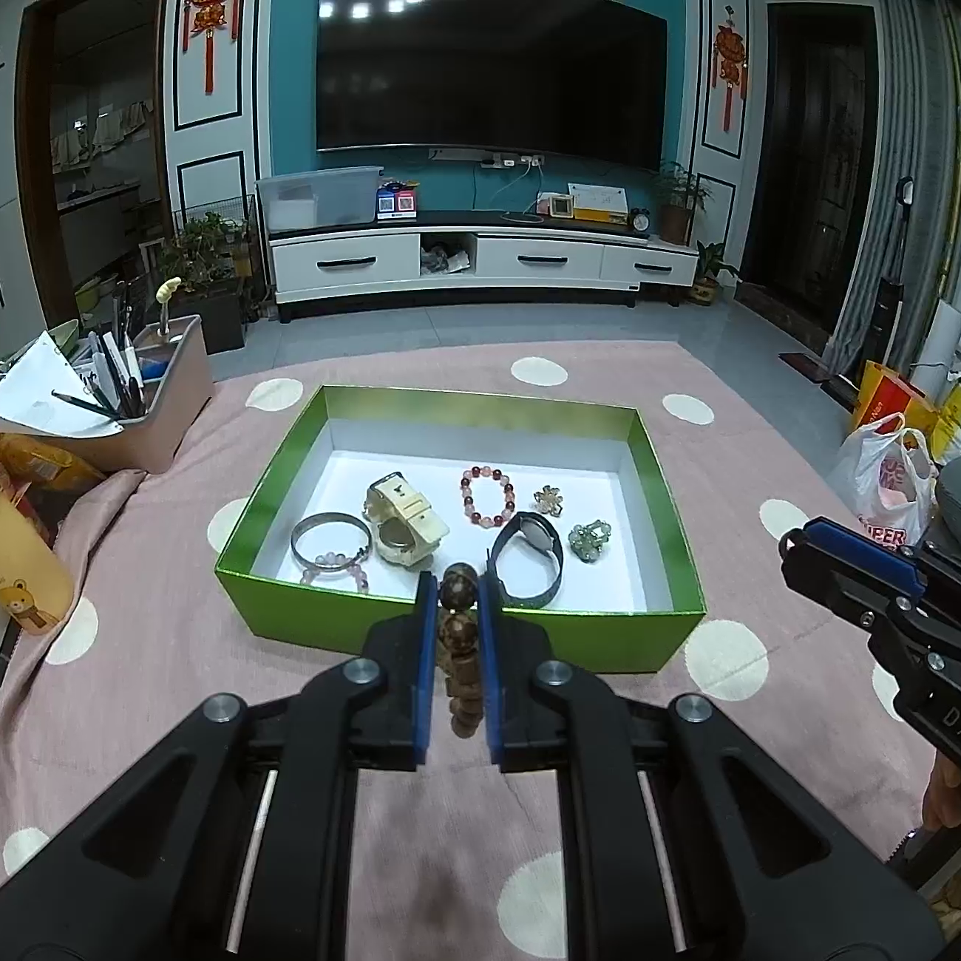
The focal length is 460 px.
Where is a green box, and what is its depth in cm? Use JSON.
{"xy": [591, 641], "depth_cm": 23.0}
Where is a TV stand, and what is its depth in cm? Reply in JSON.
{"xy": [484, 259], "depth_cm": 176.8}
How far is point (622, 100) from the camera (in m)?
1.548
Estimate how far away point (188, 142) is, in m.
1.341
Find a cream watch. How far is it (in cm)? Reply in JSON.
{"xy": [402, 517], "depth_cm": 29.0}
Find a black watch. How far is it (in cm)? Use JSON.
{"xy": [526, 567], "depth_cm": 32.5}
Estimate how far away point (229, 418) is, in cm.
46.4
